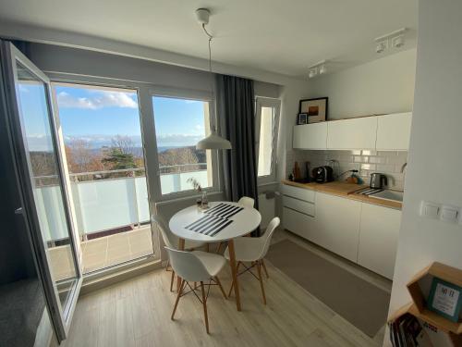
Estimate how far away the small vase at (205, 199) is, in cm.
222.9
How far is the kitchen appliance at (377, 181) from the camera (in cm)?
243.6
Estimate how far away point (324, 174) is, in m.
2.916
